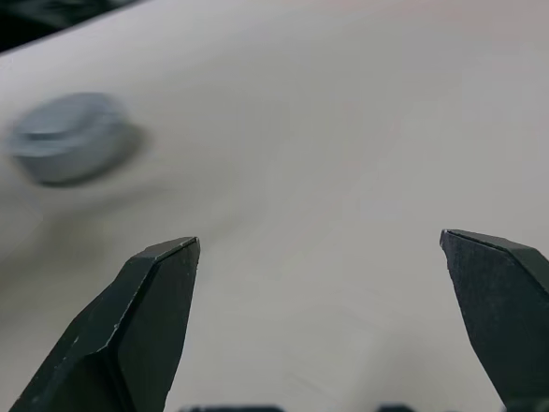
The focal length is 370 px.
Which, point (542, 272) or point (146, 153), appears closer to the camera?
point (542, 272)

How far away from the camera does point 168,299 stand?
0.08 meters

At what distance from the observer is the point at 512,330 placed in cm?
7.3

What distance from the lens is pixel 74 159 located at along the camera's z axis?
0.913 feet

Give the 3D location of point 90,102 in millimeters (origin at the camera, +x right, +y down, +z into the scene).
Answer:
(-157, -88, 310)

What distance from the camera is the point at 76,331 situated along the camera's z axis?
6.1 centimetres

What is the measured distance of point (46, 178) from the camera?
28.5cm

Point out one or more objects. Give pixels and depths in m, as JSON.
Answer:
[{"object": "flat grey lid", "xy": [66, 130], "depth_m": 0.281}, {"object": "grey round puck", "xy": [73, 150], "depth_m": 0.274}]

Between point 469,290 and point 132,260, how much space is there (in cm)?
7.9

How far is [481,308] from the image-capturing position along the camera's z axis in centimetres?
8.4

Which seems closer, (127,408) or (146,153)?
(127,408)

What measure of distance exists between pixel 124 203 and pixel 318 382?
18.3cm

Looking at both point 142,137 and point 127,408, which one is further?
point 142,137

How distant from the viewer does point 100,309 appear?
0.06 meters

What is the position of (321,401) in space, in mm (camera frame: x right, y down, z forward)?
(18, 75, 140)

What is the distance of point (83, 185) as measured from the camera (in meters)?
0.28
